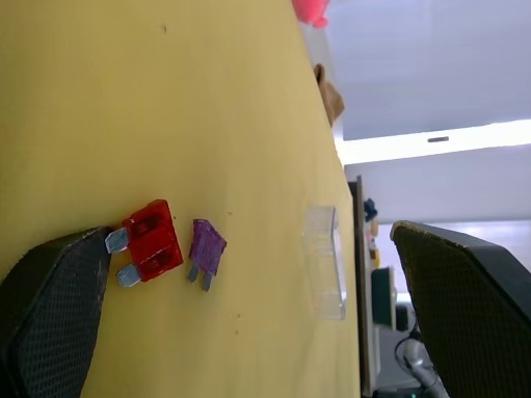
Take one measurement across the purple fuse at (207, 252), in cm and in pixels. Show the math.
Physical size ≈ 2.4 cm
Edges: (202, 289), (211, 224)
Apparent size = √((211 − 202)² + (289 − 224)²) = 66 px
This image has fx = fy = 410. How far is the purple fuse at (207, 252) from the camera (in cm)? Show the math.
Depth = focal length × physical size / apparent size = 410 × 2.4 / 66 = 14.9 cm
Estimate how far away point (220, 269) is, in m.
0.172
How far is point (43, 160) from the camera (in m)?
0.090
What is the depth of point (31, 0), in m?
0.093
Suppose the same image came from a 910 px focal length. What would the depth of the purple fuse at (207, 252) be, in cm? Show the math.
Depth = focal length × physical size / apparent size = 910 × 2.4 / 66 = 33.1 cm
